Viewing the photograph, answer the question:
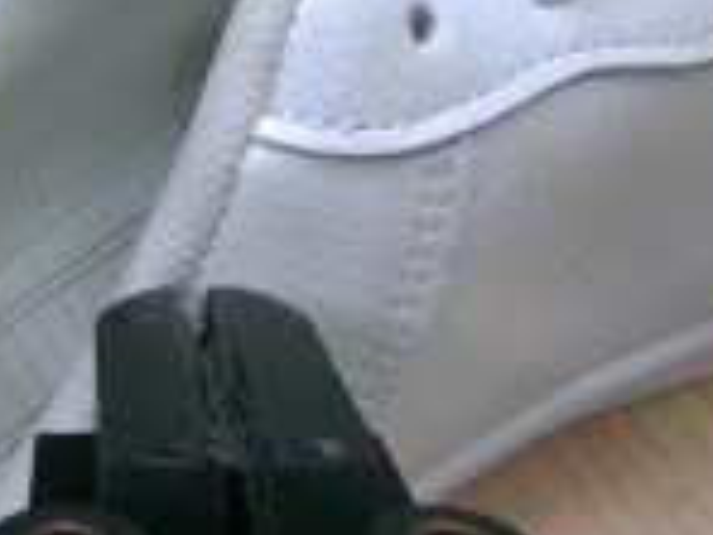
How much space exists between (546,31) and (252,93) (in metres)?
0.03

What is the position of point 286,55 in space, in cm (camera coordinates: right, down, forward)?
(-0.7, -2.1, 10.8)

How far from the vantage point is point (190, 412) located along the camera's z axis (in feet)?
0.27

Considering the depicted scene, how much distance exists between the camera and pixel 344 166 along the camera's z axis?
0.11 m

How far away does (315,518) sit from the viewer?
0.08 meters

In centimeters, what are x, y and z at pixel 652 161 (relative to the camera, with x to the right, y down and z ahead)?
(3.1, -1.1, 12.6)

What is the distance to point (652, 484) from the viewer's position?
17.5cm

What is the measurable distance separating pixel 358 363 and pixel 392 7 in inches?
1.41

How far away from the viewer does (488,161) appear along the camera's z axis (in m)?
0.12

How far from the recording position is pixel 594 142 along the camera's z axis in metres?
0.12

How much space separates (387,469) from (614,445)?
0.11m

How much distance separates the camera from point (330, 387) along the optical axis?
0.09m

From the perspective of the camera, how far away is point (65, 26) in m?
0.13

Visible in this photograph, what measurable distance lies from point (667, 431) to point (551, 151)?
78 millimetres

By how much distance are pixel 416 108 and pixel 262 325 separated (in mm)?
31

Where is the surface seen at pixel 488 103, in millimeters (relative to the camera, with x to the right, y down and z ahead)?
(13, -16, 113)

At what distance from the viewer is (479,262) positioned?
12.0cm
